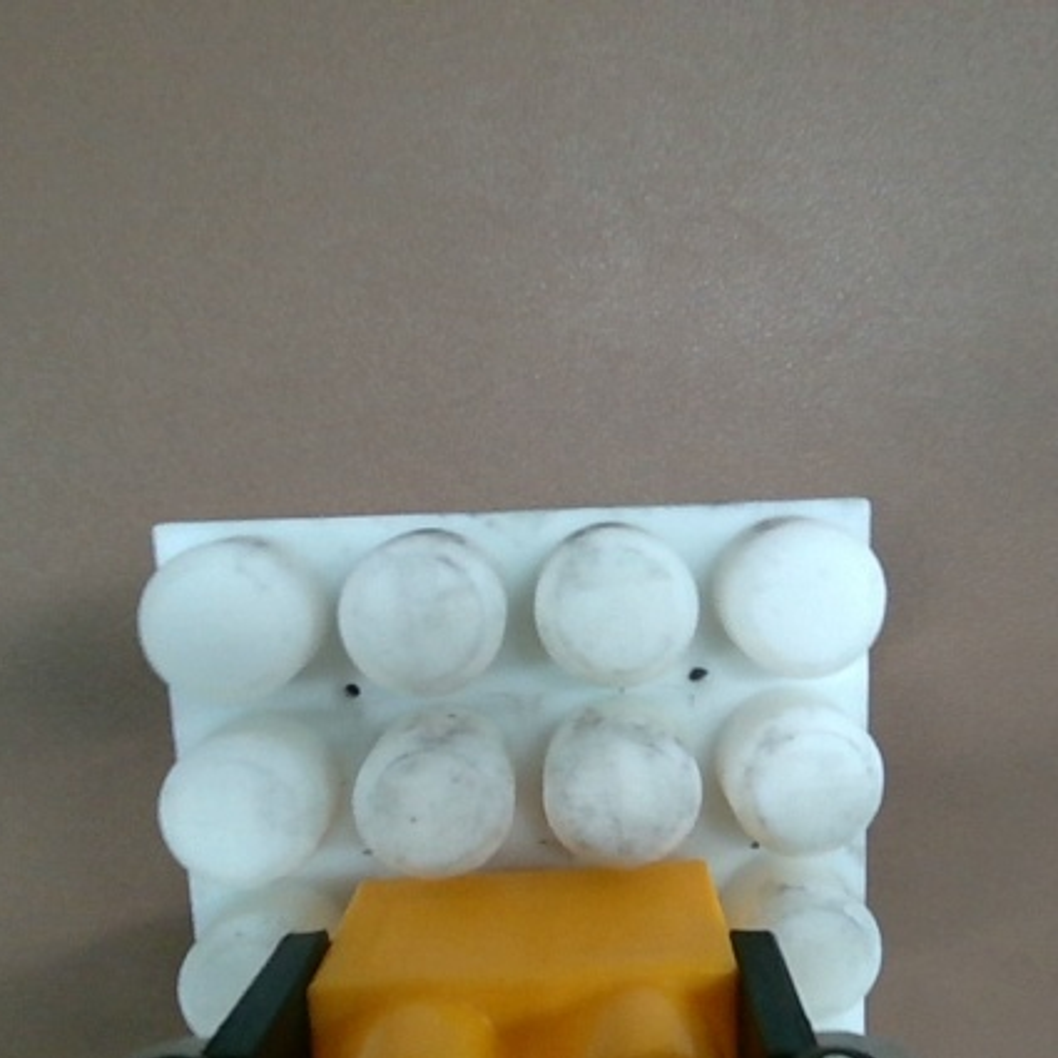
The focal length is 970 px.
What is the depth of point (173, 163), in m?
0.166
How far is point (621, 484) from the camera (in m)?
0.178
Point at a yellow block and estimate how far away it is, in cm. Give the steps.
Pixel: (516, 1019)
Edge pixels: (314, 1028), (733, 1028)
Span in pixels = 733 - 314 = 419 px
Actual span: about 5.9 cm
Depth = focal length * actual span / span in pixels = 970 * 5.9 / 419 = 13.7 cm
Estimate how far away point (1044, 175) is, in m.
0.175
